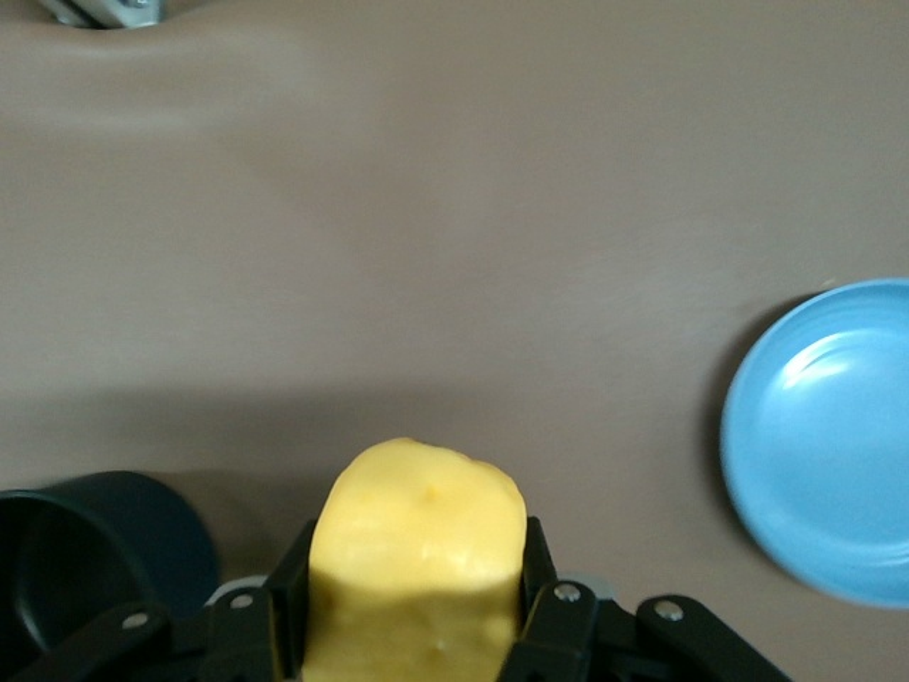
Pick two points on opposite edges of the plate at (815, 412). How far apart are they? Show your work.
Real size: about 18.0 cm
Edges: (815, 297), (815, 587)
Apparent size = 587 - 297 = 290 px
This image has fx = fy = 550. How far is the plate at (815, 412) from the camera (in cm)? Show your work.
Distance = focal length * real size / apparent size = 550 * 18.0 / 290 = 34.1 cm
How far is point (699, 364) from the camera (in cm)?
36.6
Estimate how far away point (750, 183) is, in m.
0.368
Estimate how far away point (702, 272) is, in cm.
36.9
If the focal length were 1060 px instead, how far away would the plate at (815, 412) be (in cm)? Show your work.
Distance = focal length * real size / apparent size = 1060 * 18.0 / 290 = 65.8 cm
